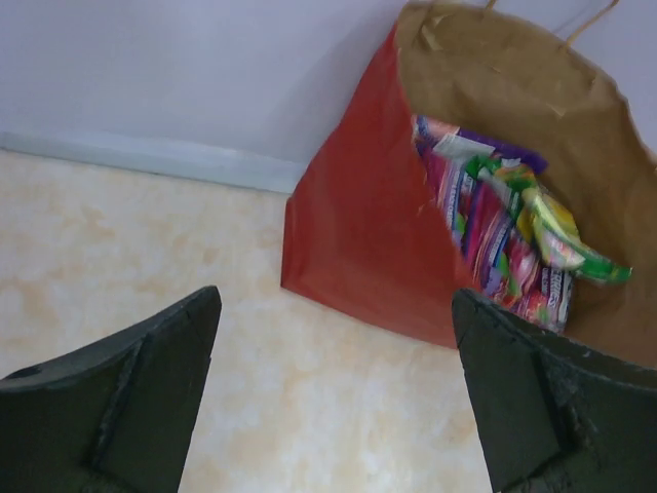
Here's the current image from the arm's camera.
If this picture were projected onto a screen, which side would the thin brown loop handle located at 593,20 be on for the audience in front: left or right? Right
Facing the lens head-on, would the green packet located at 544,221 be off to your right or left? Left
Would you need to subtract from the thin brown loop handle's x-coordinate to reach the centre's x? Yes
